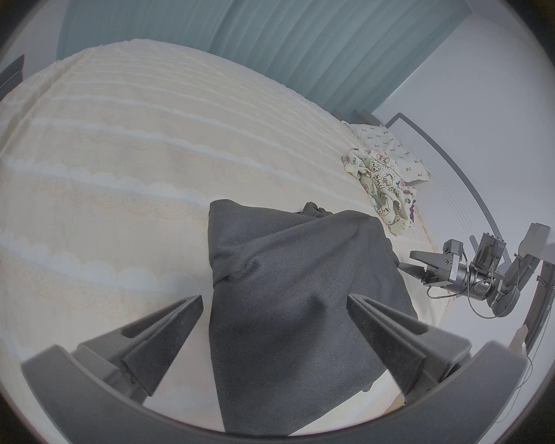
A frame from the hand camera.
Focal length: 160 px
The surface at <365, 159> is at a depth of 40.4 centimetres.
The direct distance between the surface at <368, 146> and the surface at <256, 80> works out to 85.2 centimetres.
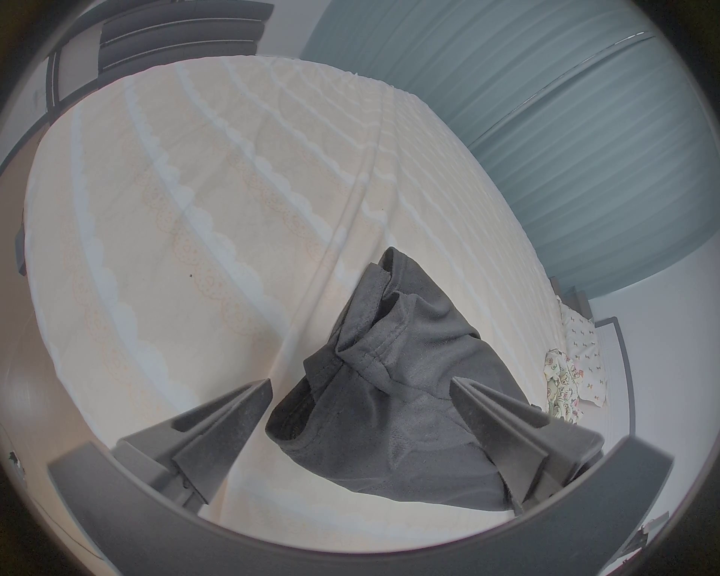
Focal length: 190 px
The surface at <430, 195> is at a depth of 30.2 centimetres.
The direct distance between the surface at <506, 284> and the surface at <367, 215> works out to 38.7 centimetres.
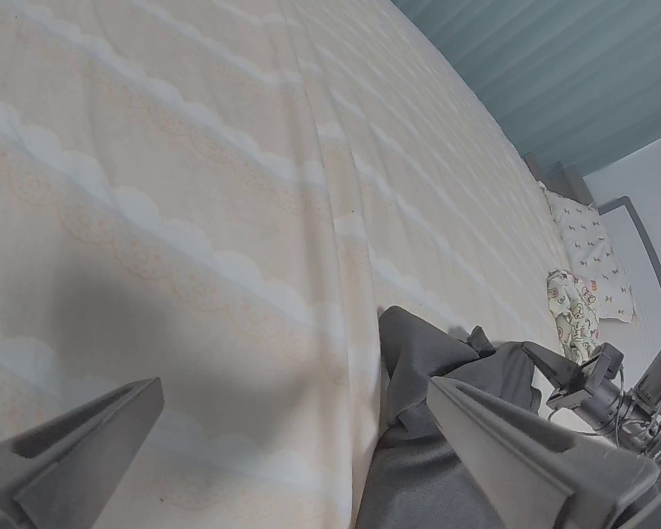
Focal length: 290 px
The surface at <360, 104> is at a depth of 28.3 centimetres.
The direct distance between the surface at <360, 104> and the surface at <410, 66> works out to 34.9 centimetres.
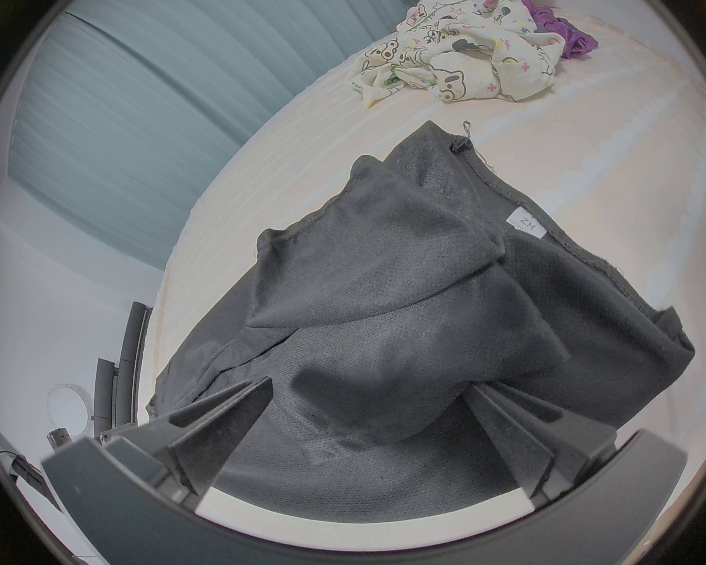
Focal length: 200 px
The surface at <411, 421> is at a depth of 7.7 centimetres.
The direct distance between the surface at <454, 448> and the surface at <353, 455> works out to 4.9 centimetres.
